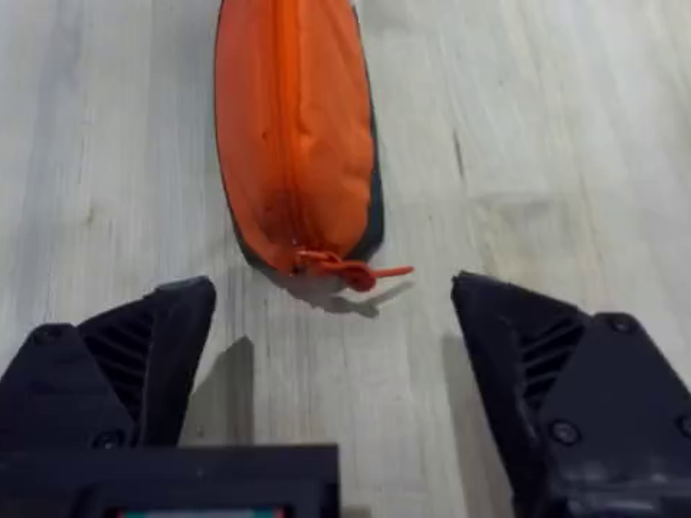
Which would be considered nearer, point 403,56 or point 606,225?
point 606,225

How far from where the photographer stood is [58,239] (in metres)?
0.28

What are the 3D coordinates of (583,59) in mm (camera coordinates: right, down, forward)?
(147, -123, 328)

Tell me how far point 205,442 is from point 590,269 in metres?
0.21

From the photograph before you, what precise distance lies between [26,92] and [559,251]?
32.8 cm

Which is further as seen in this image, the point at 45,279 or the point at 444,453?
the point at 45,279

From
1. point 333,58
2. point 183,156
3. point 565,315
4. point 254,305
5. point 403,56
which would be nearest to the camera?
point 565,315

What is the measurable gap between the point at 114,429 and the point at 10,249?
21.4cm

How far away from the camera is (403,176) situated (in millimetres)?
298

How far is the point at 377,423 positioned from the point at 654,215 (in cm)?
18.7

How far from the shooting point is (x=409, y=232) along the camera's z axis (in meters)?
0.29

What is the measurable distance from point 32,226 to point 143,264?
0.07 m

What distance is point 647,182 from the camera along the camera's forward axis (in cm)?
29.7

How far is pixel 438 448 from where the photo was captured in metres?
0.25

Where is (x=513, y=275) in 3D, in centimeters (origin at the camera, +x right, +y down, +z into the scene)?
(8.7, 0.9, 27.7)

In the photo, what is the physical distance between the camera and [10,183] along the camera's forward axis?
296mm

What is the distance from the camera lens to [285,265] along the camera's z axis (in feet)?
0.78

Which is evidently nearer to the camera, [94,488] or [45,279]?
[94,488]

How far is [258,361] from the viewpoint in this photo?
0.855 ft

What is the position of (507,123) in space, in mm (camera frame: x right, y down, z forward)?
(95, -80, 311)

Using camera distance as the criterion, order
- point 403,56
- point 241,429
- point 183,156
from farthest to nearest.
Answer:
point 403,56 → point 183,156 → point 241,429

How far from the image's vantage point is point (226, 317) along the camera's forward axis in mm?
269

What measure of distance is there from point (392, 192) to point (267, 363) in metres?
0.12
